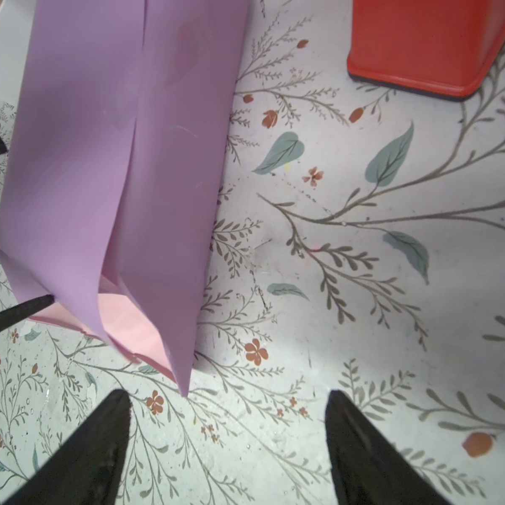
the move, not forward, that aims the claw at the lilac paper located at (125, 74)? Jog 5.3 cm left and 9.7 cm up.
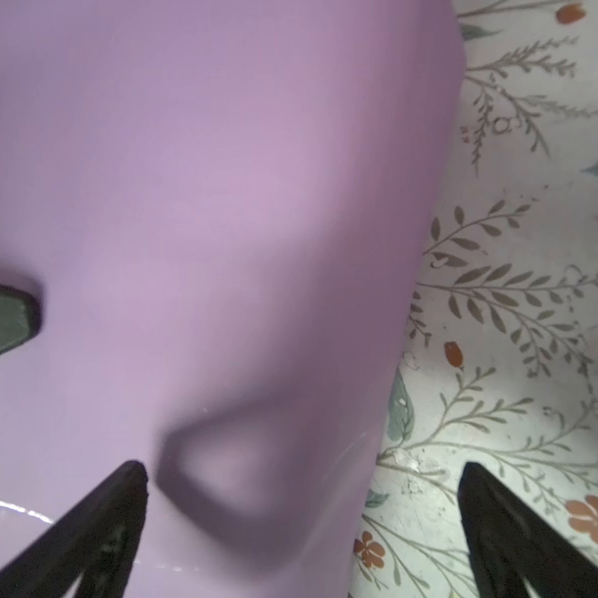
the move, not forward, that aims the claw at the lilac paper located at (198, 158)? Jog 2.9 cm left and 7.8 cm up.
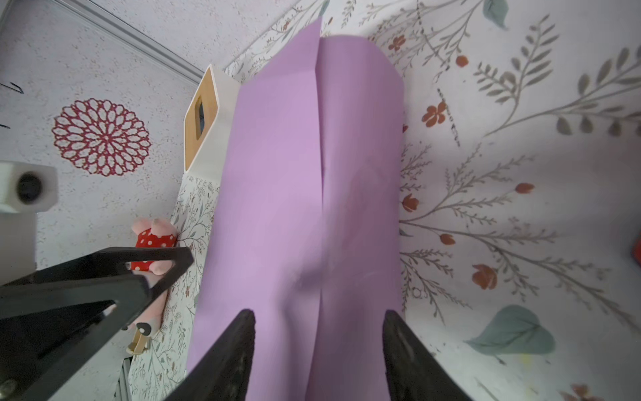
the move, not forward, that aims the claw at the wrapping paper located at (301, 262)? Jog 0.9 cm left and 1.1 cm up.
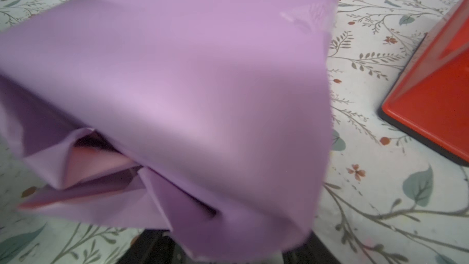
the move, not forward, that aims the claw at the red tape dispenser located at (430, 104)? Jog 13.4 cm right and 4.2 cm up.
